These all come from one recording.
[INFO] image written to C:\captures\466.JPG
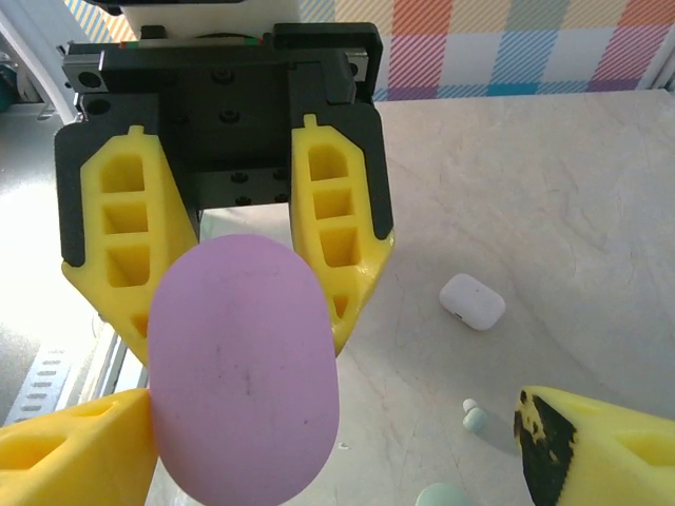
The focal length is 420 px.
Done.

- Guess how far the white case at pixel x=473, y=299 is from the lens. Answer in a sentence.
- The distance between the camera and the white case at pixel x=473, y=299 comes out to 15.9 inches.
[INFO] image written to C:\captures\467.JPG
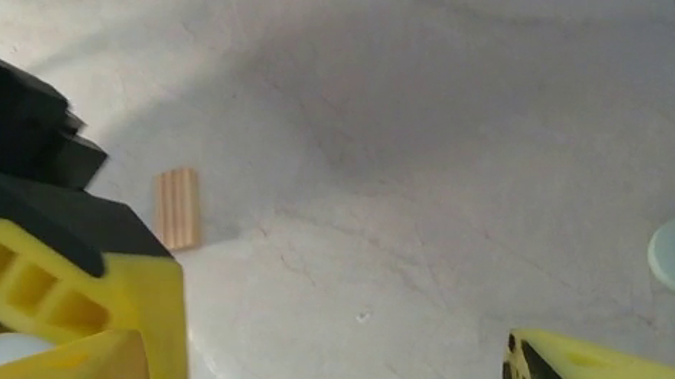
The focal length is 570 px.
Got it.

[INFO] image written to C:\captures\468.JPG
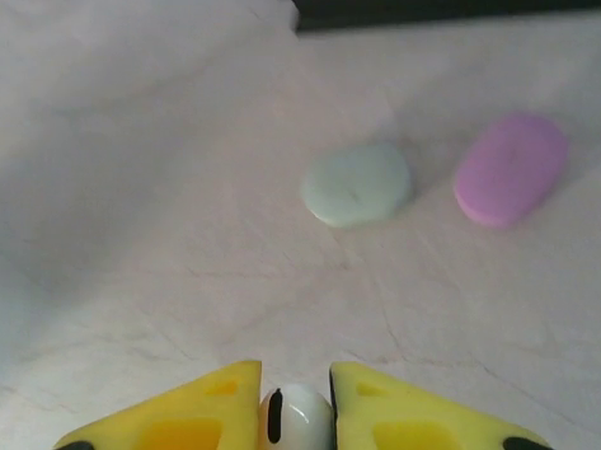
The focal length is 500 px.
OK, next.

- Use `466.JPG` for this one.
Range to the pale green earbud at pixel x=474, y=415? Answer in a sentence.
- In camera coordinates, the pale green earbud at pixel x=474, y=415 has a depth of 13.4 inches.
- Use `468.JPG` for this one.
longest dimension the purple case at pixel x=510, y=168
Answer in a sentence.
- Physically, the purple case at pixel x=510, y=168 is about 2.4 inches in length.
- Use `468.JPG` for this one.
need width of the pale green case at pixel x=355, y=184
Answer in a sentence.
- The width of the pale green case at pixel x=355, y=184 is 1.6 inches.
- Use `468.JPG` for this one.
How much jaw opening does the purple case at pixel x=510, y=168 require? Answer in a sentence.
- The breadth of the purple case at pixel x=510, y=168 is about 1.7 inches.
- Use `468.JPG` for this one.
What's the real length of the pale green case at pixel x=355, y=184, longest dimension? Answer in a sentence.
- Measured end to end, the pale green case at pixel x=355, y=184 is approximately 2.4 inches.
